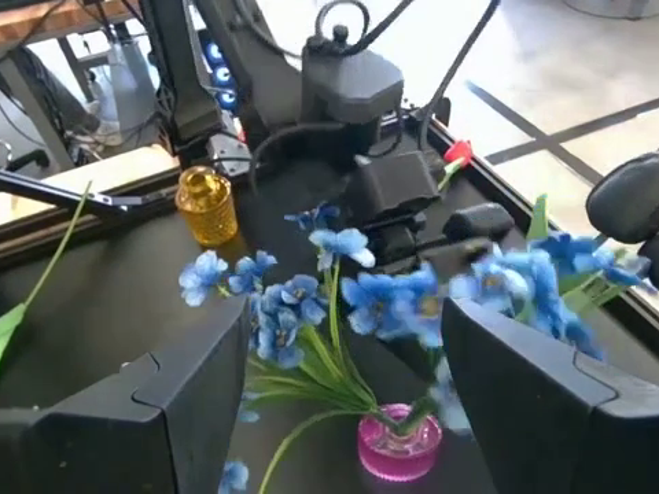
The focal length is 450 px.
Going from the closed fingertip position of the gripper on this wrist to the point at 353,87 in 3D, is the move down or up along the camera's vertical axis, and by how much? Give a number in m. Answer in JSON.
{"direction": "up", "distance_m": 0.128}

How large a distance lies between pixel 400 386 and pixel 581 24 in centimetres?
306.3

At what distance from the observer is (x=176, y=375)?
66 millimetres

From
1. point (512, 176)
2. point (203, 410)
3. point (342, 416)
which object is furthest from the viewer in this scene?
point (512, 176)

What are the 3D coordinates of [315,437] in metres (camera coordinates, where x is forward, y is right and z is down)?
(0.441, -0.014, 0.188)

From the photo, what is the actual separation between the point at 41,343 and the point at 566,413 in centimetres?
61.0

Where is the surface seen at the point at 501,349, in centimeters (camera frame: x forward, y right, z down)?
(8.1, 3.1, 1.8)

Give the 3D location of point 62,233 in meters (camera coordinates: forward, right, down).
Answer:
(0.633, -0.388, -0.019)

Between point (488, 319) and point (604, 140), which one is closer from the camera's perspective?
point (488, 319)

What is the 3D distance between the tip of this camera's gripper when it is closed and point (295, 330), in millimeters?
152

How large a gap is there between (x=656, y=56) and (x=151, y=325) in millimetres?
2923

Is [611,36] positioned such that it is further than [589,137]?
Yes

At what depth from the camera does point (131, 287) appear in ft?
1.904

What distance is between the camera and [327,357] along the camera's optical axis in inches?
10.96

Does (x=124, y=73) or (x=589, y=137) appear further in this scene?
(x=124, y=73)

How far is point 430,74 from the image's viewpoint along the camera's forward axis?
2447 mm

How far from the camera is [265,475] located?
42.0cm

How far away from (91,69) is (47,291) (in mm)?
2352

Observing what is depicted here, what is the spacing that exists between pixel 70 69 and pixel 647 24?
3294 mm

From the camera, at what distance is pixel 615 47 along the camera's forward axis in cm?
251.1

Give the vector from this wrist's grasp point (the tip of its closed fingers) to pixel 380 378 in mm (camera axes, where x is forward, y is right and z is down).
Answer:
(364, 47, 120)

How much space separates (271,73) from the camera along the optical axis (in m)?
0.386

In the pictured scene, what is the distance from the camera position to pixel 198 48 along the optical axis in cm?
52.0

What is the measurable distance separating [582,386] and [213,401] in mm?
58

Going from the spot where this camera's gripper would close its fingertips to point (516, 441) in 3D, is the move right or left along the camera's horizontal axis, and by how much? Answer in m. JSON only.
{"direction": "right", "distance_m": 0.025}

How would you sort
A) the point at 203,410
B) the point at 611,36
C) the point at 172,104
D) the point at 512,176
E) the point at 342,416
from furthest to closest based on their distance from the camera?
the point at 611,36
the point at 512,176
the point at 172,104
the point at 342,416
the point at 203,410

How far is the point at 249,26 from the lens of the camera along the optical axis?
379mm
